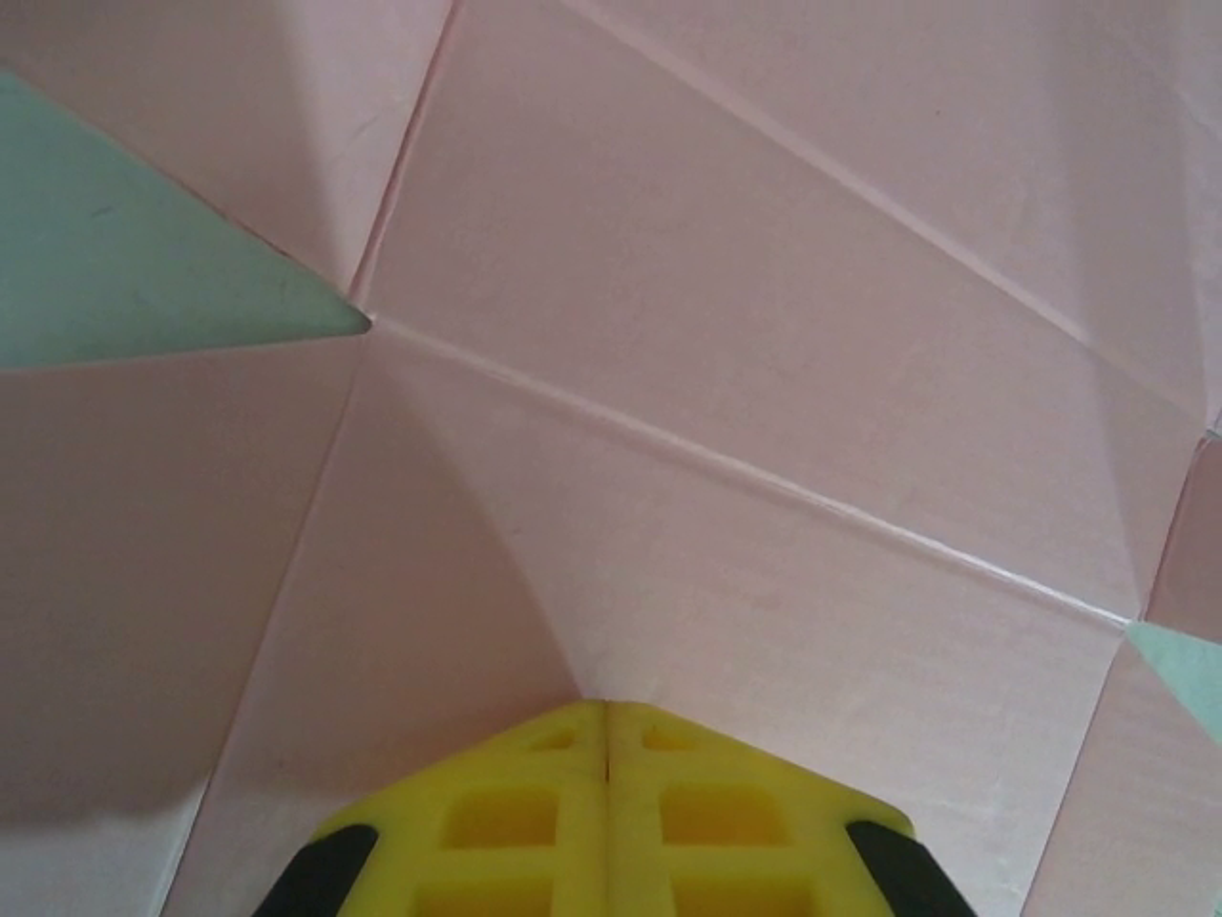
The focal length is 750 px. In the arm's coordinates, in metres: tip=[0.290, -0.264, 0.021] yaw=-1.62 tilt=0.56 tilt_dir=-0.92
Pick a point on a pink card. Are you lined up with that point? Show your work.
Pink card: pixel (764, 327)
Where the gripper would land: (597, 736)
Error right in the image ≈ 0.024 m
Error up in the image ≈ 0.051 m
Image right, in the arm's axes = (cos(yaw), sin(yaw)) = (cos(-1.62), sin(-1.62)) = (-0.049, -0.999)
Image up, in the arm's axes = (-sin(yaw), cos(yaw)) = (0.999, -0.049)
Move = error right × image right + error up × image up = 0.024 × (-0.049, -0.999) + 0.051 × (0.999, -0.049) = (0.050, -0.026) m
Goal = tip + move = (0.290, -0.264) + (0.050, -0.026) = (0.340, -0.290) m
Distance to move = √(0.050² + (-0.026)²) = 0.056 m
Lined up (within 0.02 m)? 0.056 ≥ 0.02, so no
